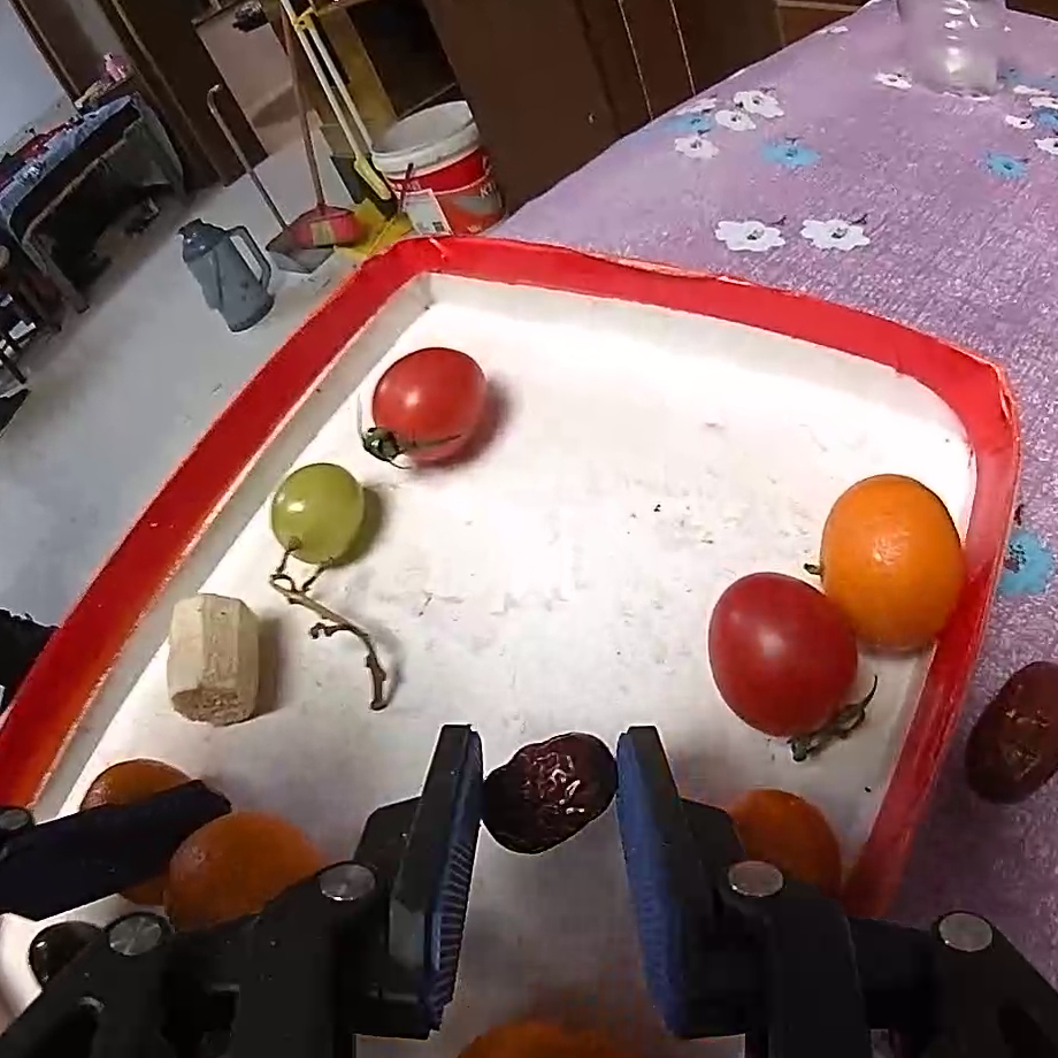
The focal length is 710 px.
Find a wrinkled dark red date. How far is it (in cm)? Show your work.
Pixel: (551, 794)
Opposite edges: (491, 835), (607, 746)
Span in pixels = sqrt((607 - 491)^2 + (835 - 746)^2) = 146 px
True span ≈ 2.7 cm
Distance from the camera = focal length * true span / span in pixels = 710 * 2.7 / 146 = 13.1 cm
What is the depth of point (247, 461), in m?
0.209
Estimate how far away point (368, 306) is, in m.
0.229
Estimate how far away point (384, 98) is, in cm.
164.8
